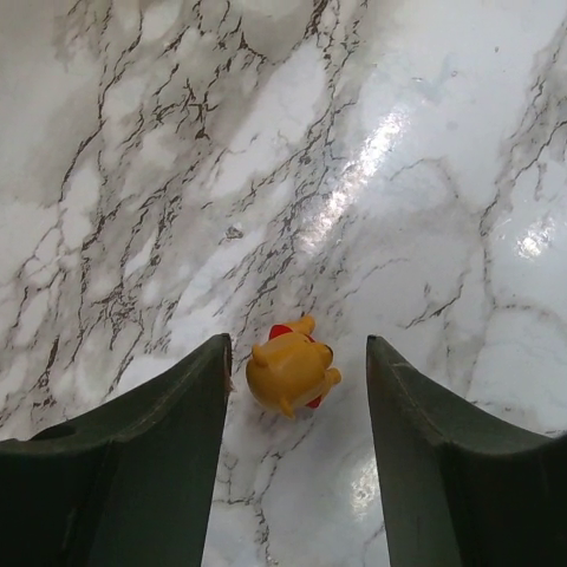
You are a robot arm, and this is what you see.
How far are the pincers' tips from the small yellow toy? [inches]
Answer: 0.6 inches
